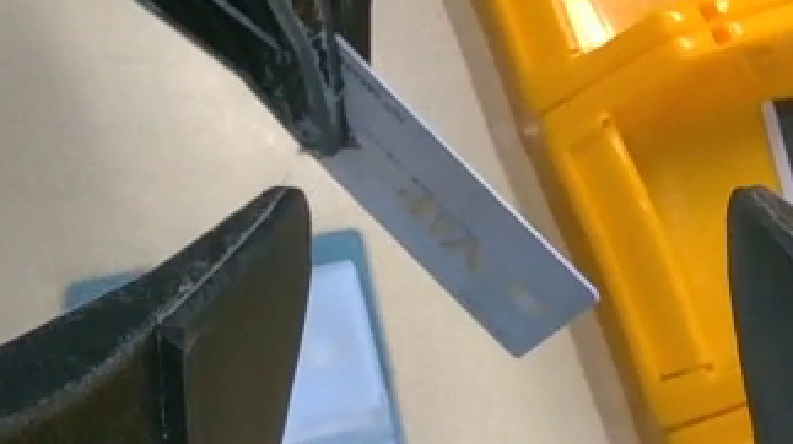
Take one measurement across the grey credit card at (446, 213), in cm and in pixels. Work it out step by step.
True size ~ 7.0 cm
Opposite edges: (344, 112), (560, 327)
Size in pixels = sqrt((560 - 344)**2 + (327 - 112)**2) = 305 px
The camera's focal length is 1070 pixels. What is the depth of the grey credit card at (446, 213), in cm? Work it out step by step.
Distance = focal length * true size / size in pixels = 1070 * 7.0 / 305 = 24.6 cm
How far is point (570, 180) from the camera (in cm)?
38.8
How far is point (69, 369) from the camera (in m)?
0.082
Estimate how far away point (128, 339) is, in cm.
8.9
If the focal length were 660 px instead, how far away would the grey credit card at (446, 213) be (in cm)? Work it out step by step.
Distance = focal length * true size / size in pixels = 660 * 7.0 / 305 = 15.1 cm
